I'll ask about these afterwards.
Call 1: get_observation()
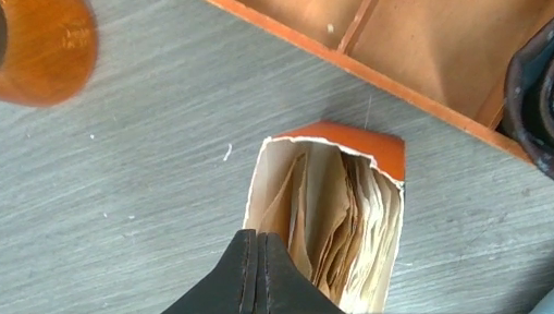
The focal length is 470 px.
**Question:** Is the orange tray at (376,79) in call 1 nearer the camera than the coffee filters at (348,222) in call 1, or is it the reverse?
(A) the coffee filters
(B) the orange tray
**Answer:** A

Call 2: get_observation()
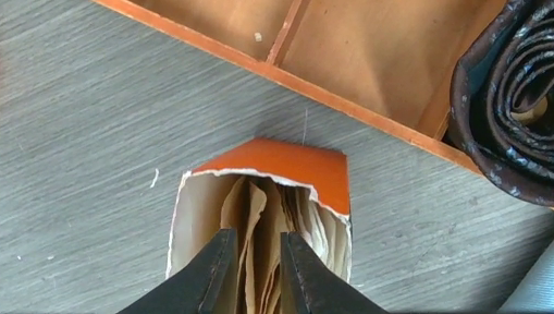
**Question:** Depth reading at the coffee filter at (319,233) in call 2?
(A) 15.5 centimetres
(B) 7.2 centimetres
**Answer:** A

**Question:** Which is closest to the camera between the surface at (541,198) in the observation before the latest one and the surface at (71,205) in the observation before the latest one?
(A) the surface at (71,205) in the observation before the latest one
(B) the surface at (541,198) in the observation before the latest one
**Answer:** B

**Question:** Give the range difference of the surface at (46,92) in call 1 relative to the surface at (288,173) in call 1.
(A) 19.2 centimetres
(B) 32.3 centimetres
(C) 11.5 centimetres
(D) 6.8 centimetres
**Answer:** C

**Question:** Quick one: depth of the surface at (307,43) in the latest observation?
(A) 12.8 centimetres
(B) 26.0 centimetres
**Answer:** B

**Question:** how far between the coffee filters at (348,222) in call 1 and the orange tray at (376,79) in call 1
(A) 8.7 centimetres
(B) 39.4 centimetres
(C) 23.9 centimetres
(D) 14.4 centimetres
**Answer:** A

